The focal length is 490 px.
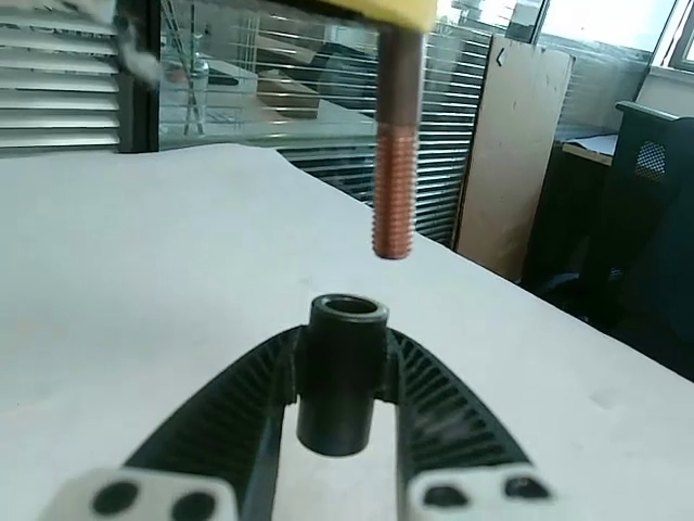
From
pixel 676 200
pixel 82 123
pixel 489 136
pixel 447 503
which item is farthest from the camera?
pixel 489 136

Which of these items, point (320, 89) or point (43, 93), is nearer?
point (43, 93)

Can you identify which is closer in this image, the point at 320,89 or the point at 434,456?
the point at 434,456

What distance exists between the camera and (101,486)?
7.3 cm

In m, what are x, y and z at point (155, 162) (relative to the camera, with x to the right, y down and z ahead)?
(-0.260, -0.127, 0.633)

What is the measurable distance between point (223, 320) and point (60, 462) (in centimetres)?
14.5

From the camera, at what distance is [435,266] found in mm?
522

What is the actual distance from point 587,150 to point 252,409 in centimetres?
176.8

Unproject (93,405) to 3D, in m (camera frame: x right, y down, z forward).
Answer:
(-0.145, 0.080, 0.271)

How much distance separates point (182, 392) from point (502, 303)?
311 millimetres

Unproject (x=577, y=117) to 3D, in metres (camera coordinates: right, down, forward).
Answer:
(0.769, -0.499, 1.714)

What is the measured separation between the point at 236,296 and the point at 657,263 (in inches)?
17.05

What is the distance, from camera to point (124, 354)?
31.2 cm

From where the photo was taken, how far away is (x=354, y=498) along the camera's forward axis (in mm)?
248

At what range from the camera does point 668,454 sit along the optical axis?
331 millimetres

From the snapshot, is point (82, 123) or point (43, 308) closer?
point (43, 308)

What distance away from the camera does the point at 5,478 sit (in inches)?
8.88

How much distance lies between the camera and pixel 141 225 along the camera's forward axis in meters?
0.48

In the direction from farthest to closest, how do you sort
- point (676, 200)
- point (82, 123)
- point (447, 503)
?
point (82, 123)
point (676, 200)
point (447, 503)

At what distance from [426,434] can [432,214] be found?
130.8cm

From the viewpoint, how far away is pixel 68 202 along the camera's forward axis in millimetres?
495

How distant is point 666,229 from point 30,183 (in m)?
0.66

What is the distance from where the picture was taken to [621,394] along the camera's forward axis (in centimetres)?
38.3
